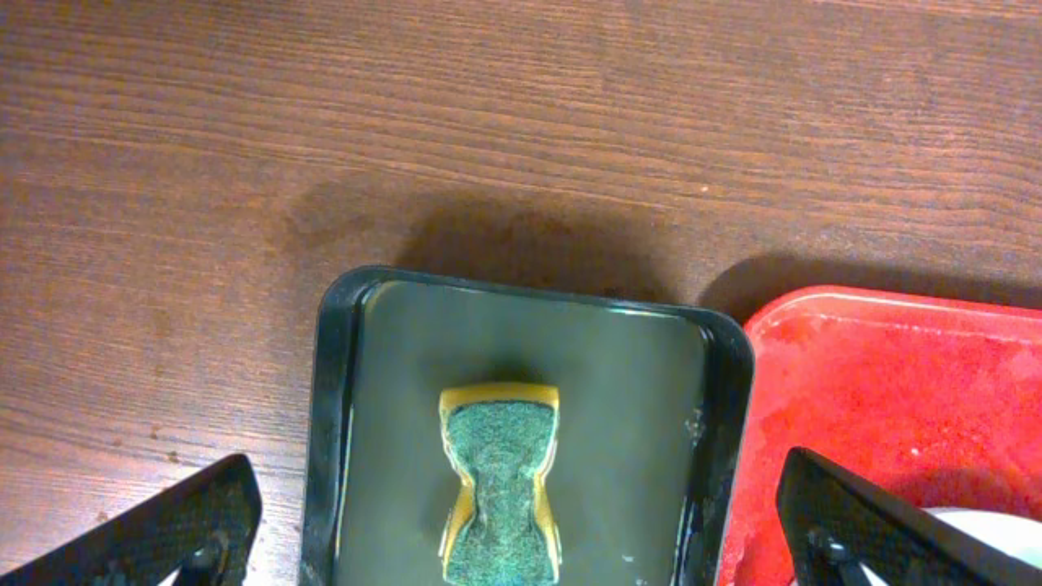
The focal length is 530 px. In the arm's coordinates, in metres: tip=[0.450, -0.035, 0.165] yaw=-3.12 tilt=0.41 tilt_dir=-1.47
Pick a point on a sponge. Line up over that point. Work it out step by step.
Sponge: at (500, 544)
Spot straight below the gripper: (531, 345)
Error right in the picture ≈ -0.012 m
Error up in the picture ≈ -0.090 m
Picture right, in the arm's axes = (cos(yaw), sin(yaw)) = (cos(-3.12), sin(-3.12)) = (-1.000, -0.022)
Picture up, in the arm's axes = (-sin(yaw), cos(yaw)) = (0.022, -1.000)
Move = error right · picture right + error up · picture up = -0.012 · (-1.000, -0.022) + (-0.090) · (0.022, -1.000) = (0.010, 0.090) m
Goal = tip + move = (0.450, -0.035) + (0.010, 0.090) = (0.460, 0.055) m
Distance to move = √(0.010² + 0.090²) = 0.091 m
Lined up to begin with (within 0.02 m)? 0.091 ≥ 0.02, so no
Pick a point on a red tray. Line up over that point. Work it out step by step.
Red tray: at (899, 384)
Spot straight below the gripper: (531, 345)
Error right in the picture ≈ 0.186 m
Error up in the picture ≈ -0.018 m
Picture right, in the arm's axes = (cos(yaw), sin(yaw)) = (cos(-3.12), sin(-3.12)) = (-1.000, -0.022)
Picture up, in the arm's axes = (-sin(yaw), cos(yaw)) = (0.022, -1.000)
Move = error right · picture right + error up · picture up = 0.186 · (-1.000, -0.022) + (-0.018) · (0.022, -1.000) = (-0.186, 0.014) m
Goal = tip + move = (0.450, -0.035) + (-0.186, 0.014) = (0.264, -0.021) m
Distance to move = √((-0.186)² + 0.014²) = 0.187 m
Lined up to begin with (within 0.02 m)? 0.187 ≥ 0.02, so no
